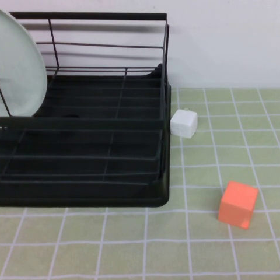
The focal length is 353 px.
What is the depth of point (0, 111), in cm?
53.9
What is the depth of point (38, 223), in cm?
42.7
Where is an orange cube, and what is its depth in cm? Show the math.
Location: (239, 204)
Edges: (231, 225), (243, 183)
Span in pixels = √((243 - 231)² + (225 - 183)²) = 44 px
Real span ≈ 5.3 cm
Depth = focal length · real span / span in pixels = 353 · 5.3 / 44 = 42.5 cm
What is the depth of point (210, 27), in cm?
62.9
